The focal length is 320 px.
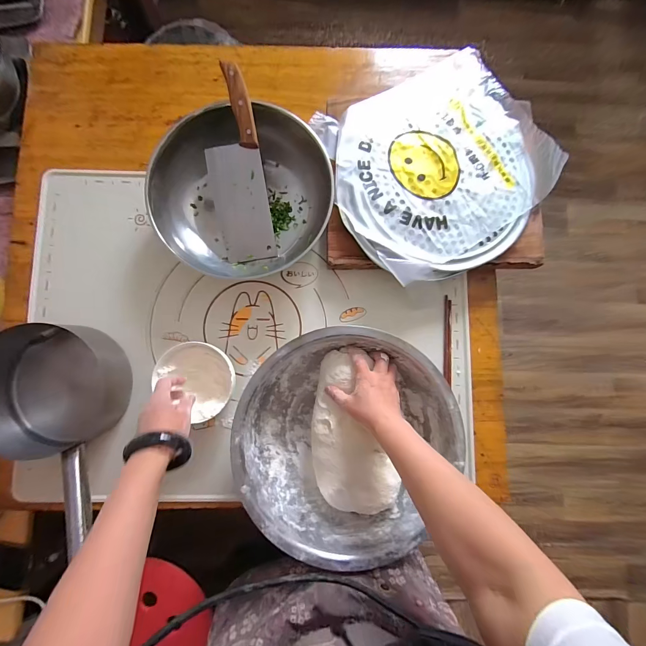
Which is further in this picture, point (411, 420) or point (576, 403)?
point (576, 403)

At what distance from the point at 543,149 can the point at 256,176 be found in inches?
19.73

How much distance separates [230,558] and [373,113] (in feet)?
3.059

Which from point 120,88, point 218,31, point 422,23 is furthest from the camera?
point 422,23

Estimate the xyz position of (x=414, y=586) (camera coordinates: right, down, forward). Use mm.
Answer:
(128, 367, 440)

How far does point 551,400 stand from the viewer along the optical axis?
3.593ft

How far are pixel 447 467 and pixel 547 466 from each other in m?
0.995

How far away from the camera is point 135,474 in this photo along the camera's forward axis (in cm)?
33.8

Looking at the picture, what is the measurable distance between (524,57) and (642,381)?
1335 millimetres

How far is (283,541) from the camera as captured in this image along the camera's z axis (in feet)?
1.474

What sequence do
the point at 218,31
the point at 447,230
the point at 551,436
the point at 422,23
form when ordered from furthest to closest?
the point at 422,23 → the point at 551,436 → the point at 218,31 → the point at 447,230

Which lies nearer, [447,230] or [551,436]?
[447,230]

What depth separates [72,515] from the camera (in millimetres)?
457

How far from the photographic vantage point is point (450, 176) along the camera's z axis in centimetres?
55.5

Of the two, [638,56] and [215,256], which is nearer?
[215,256]

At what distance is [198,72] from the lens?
2.104 ft

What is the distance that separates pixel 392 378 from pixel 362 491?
0.591ft

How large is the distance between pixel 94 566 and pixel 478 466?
0.563m

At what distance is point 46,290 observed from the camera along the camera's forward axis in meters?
0.574

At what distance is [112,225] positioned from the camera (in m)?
0.599

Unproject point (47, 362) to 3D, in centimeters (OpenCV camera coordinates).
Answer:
(-48.7, 7.1, 55.8)

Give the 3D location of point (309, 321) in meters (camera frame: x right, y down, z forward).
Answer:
(-0.026, -0.002, 0.586)

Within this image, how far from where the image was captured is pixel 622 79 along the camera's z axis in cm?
119.1
